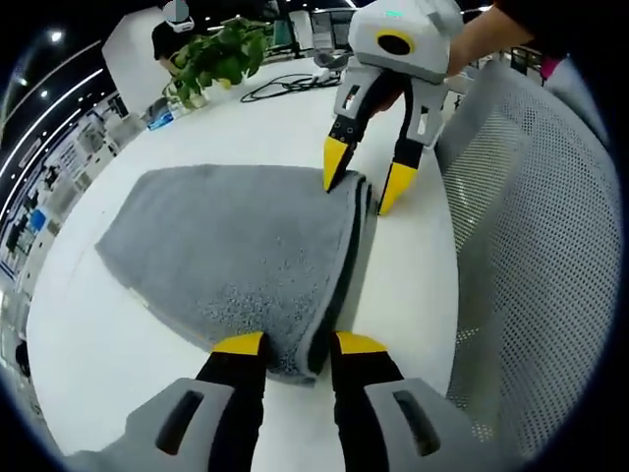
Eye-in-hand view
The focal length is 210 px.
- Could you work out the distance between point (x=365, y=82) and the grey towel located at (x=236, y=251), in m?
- 0.180 m.
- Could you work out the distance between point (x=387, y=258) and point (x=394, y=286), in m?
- 0.024 m.
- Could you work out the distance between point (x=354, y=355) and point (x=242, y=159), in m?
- 0.273 m.
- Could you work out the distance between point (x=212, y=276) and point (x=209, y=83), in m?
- 0.607 m.
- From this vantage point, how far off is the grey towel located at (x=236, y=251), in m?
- 0.157 m.
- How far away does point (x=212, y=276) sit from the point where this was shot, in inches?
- 5.7 in.
